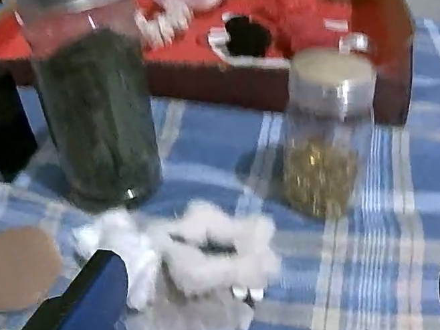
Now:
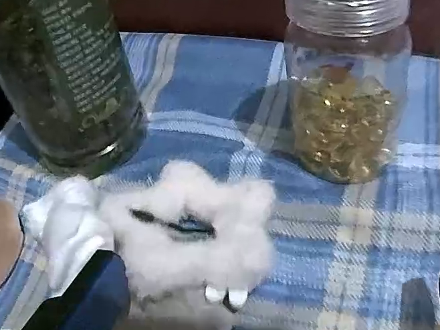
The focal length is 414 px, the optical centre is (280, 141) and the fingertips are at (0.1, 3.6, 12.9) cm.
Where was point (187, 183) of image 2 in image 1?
[207, 217]
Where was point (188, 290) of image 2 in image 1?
[219, 290]
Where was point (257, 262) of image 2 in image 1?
[271, 270]
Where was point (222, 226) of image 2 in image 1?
[241, 246]
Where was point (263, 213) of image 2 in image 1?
[269, 238]
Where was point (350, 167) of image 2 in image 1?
[327, 208]
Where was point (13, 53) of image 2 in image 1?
[70, 107]
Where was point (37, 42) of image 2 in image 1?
[91, 99]
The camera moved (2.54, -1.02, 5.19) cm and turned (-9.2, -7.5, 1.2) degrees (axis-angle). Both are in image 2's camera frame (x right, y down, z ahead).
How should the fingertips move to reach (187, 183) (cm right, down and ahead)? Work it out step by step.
Same point in image 1: (207, 217)
Lens distortion: small
Without the rotation = (207, 217) rotated by (9.2, 7.5, -1.2) degrees = (264, 150)
Disparity in x = 264 - 187 = 77 px
Pixels from centre = 264 - 280 = -16 px
Depth = (focal length * move right - pixels from centre * move ahead) / disparity = (414 * 2.54 - (-16) * 5.19) / 77 = (1051.56 - (-83.04)) / 77 = 1134.6 / 77 = 14.7 cm
Right of the camera = (x - centre x) * depth / focal length = (187 - 280) * 14.7 / 414 = -3.3 cm
Down from the camera = (y - centre y) * depth / focal length = (183 - 141) * 14.7 / 414 = 1.5 cm
Offset = (right, down, depth) - fingertips = (-3.3, 1.5, 14.7) - (0.1, 3.6, 12.9) = (-3.4, -2.1, 1.8) cm
Would the fingertips close on that exact spot? no
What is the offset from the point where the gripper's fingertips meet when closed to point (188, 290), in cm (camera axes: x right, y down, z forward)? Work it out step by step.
Same point in image 1: (219, 290)
Lens distortion: large, but it has little effect on this depth
Without the rotation = (219, 290) rotated by (9.2, 7.5, -1.2) degrees = (277, 218)
Disparity in x = 277 - 188 = 89 px
Pixels from centre = 277 - 280 = -3 px
Depth = (focal length * move right - pixels from centre * move ahead) / disparity = (414 * 2.54 - (-3) * 5.19) / 89 = (1051.56 - (-15.57)) / 89 = 1067.13 / 89 = 12.0 cm
Right of the camera: about -2.9 cm
Down from the camera: about 4.6 cm
Offset = (right, down, depth) - fingertips = (-2.9, 4.6, 12.0) - (0.1, 3.6, 12.9) = (-3.0, 1.0, -0.9) cm
Would the fingertips close on that exact spot? maybe
